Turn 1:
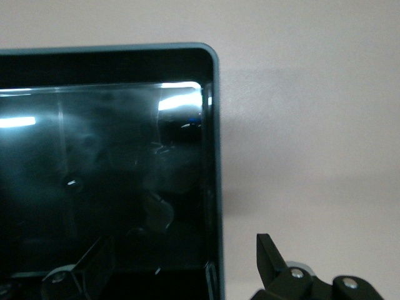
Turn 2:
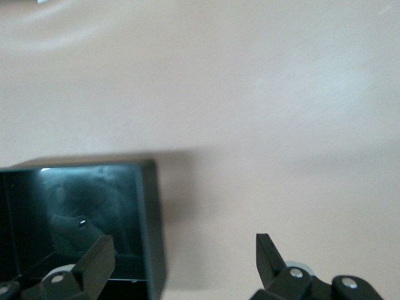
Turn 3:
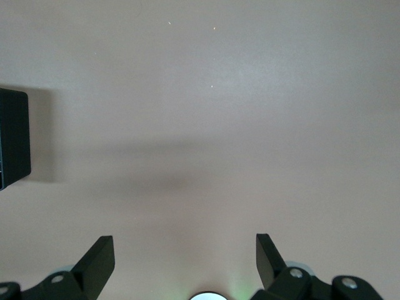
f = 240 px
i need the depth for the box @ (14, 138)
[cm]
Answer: 58.2
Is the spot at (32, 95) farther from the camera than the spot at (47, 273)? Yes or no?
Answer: no
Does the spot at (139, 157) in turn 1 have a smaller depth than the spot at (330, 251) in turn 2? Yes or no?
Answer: yes
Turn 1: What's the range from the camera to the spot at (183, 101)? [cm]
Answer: 27.0
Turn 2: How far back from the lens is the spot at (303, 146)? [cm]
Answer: 37.6
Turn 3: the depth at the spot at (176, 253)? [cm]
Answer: 70.0
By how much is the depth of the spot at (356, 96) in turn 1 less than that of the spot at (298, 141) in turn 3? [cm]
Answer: 34.9
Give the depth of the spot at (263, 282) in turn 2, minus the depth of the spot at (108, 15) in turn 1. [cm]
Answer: -12.4
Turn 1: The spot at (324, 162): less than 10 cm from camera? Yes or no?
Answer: no
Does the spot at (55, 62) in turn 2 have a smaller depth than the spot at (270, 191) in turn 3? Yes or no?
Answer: yes
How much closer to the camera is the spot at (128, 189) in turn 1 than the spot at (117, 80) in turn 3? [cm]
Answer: 32.4
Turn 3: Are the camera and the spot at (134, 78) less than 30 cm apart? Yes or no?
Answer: no
